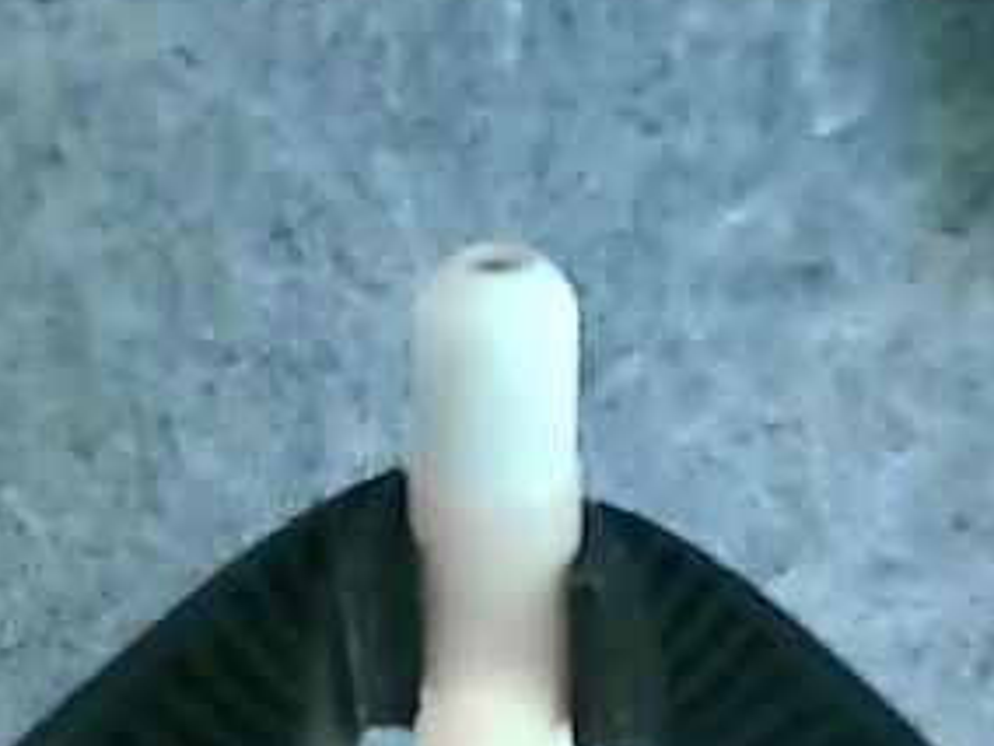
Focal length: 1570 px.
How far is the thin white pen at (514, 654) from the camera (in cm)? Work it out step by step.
Real size ≈ 1.0 cm
Edges: (425, 656), (565, 653)
Size in pixels = √((565 − 425)² + (656 − 653)²) = 140 px
Depth = focal length × real size / size in pixels = 1570 × 1.0 / 140 = 11.2 cm
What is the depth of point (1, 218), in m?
0.142
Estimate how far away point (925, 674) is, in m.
0.160
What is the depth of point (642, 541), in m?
0.117
